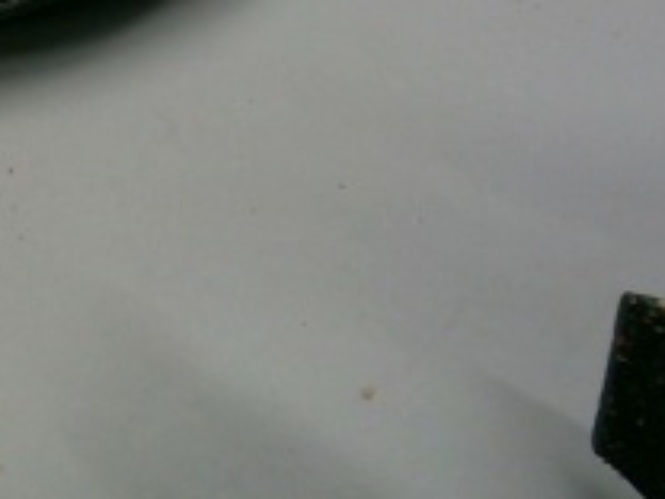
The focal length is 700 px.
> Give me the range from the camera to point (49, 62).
7.1 inches
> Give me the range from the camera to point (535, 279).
5.2 inches
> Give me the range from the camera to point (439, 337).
5.0 inches
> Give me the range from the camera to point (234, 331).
5.1 inches
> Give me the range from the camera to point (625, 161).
5.8 inches
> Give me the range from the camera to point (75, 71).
6.9 inches
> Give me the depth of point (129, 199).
5.9 inches
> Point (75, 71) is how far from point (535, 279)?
4.9 inches
